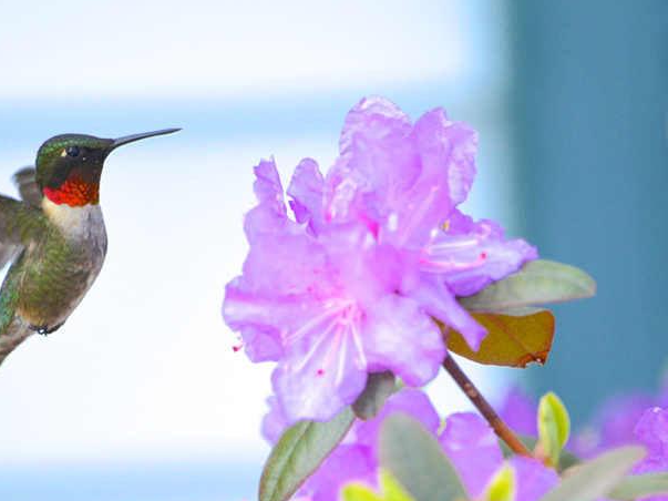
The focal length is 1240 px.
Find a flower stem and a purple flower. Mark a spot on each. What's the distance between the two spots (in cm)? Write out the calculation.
Flower stem: pixel (525, 451), depth ≈ 25.4 cm
Purple flower: pixel (365, 259), depth ≈ 24.4 cm
Difference in the image plane ≈ 5.2 cm
Depth difference = 25.4 - 24.4 = 1.0 cm
Total distance = √(difference in the image plane² + depth difference²) = √(5.2² + 1.0²) = 5.3 cm
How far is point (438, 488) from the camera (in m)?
0.223
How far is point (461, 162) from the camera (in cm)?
26.1
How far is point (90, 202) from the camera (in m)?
0.309
